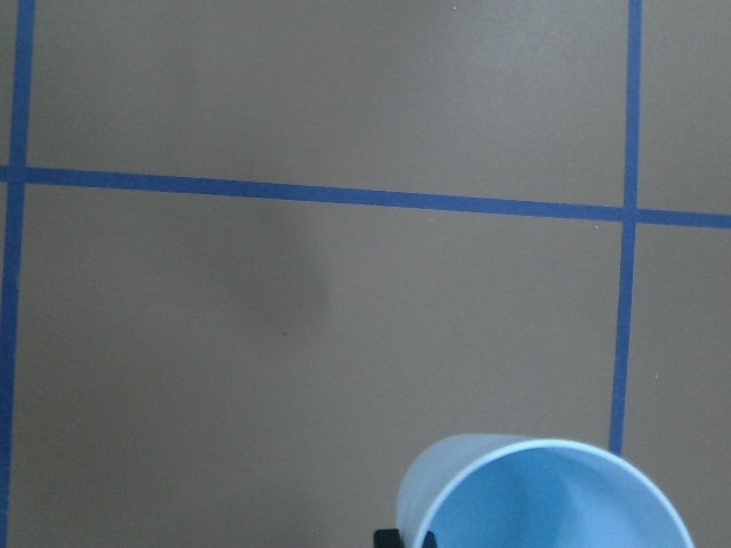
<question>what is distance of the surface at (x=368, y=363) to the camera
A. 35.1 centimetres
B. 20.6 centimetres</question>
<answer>A.</answer>
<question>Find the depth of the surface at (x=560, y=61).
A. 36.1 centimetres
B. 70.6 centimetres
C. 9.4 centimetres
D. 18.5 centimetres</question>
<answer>A.</answer>
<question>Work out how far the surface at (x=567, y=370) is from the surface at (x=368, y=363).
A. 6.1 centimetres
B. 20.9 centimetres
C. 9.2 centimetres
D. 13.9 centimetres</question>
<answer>D.</answer>
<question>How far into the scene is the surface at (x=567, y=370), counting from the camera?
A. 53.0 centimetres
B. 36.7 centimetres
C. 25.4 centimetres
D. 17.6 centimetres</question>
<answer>B.</answer>
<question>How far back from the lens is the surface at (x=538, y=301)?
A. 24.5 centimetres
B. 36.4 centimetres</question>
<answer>B.</answer>
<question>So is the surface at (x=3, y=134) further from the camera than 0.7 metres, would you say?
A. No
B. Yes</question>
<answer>A.</answer>
